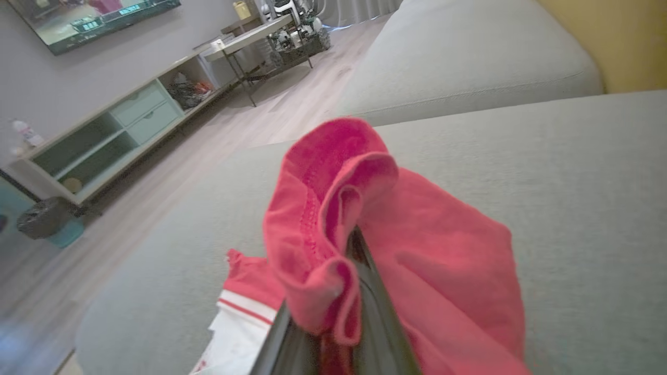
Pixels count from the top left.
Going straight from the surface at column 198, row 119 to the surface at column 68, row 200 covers 124.3 centimeters.
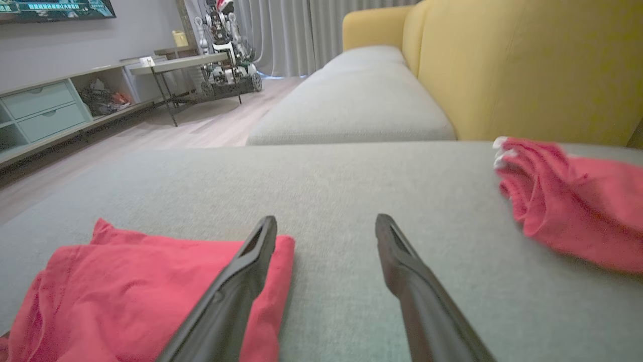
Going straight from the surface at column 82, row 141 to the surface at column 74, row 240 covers 253.9 centimeters.
